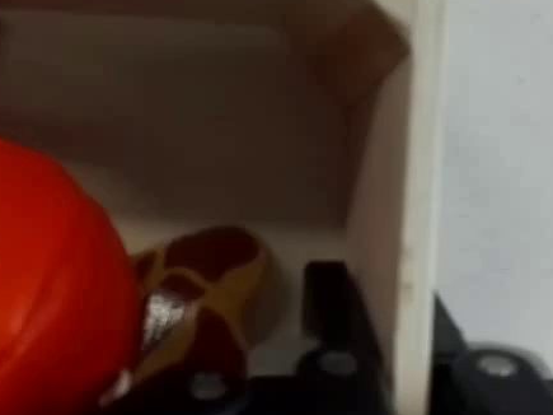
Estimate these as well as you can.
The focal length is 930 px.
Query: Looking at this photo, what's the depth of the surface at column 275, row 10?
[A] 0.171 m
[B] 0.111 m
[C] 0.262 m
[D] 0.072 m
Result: [A]
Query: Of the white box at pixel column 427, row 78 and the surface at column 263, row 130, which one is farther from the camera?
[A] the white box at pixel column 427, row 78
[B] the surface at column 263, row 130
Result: [B]
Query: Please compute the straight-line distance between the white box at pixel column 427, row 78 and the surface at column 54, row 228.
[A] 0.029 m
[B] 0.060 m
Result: [B]
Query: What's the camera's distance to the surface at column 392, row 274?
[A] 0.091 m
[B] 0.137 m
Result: [B]
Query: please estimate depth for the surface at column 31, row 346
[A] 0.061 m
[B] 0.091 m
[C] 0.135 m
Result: [C]
